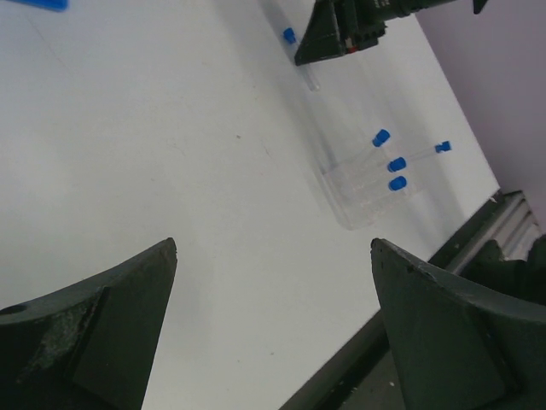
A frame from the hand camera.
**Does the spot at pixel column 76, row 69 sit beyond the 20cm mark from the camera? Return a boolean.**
true

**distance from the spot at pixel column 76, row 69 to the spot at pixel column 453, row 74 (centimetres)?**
About 71.3cm apart.

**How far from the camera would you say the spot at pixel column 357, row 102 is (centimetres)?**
47.9cm, roughly.

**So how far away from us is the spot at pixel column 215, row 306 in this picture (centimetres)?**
Its depth is about 29.0cm.

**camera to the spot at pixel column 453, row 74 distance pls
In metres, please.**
About 0.704m.

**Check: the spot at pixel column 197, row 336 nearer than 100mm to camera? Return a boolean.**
false

